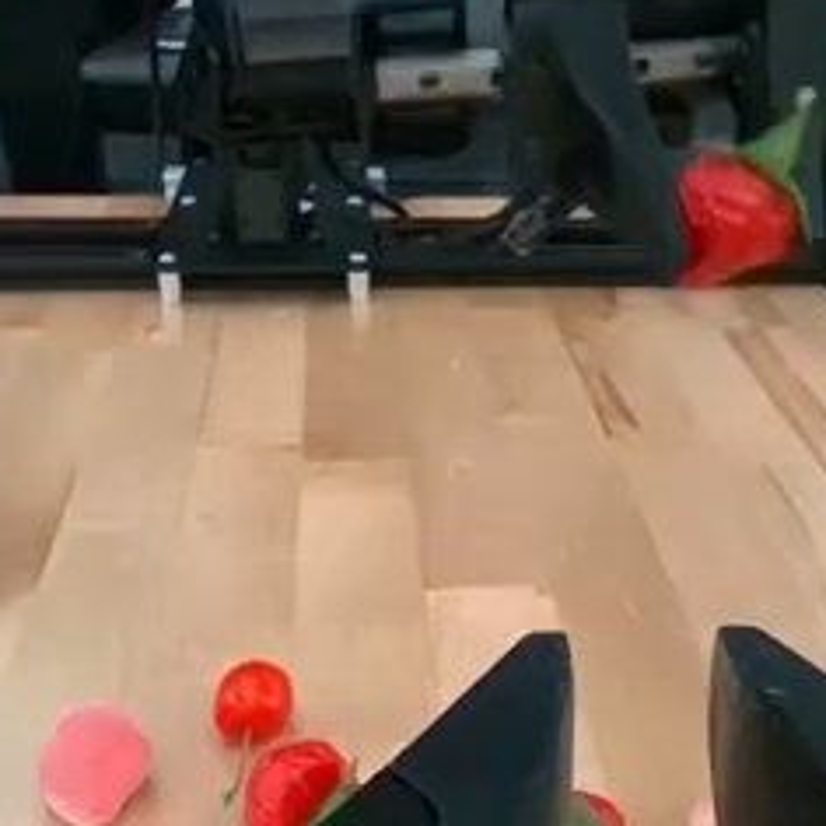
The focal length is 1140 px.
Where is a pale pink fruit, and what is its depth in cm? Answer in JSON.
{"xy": [92, 775], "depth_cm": 31.3}
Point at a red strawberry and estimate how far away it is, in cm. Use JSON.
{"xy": [302, 775], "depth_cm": 30.5}
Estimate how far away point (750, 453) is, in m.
0.53
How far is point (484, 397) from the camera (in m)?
0.57
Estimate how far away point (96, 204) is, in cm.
75.0
